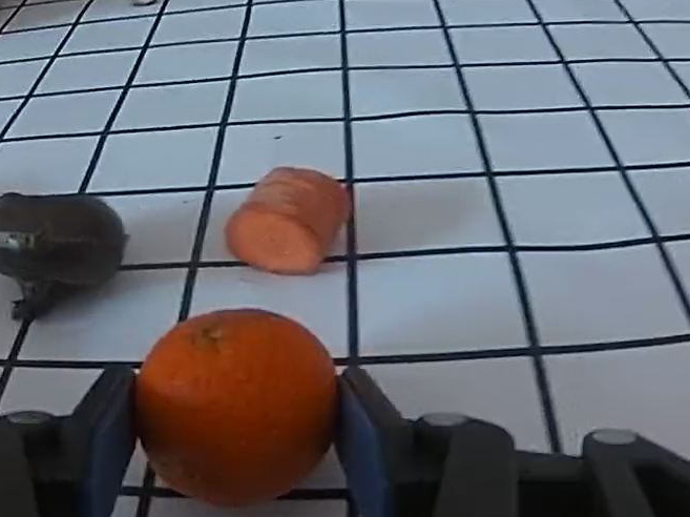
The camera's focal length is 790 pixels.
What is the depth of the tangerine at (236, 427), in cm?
13.5
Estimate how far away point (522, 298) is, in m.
0.20
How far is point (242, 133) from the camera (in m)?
0.29
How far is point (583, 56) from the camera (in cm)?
31.2
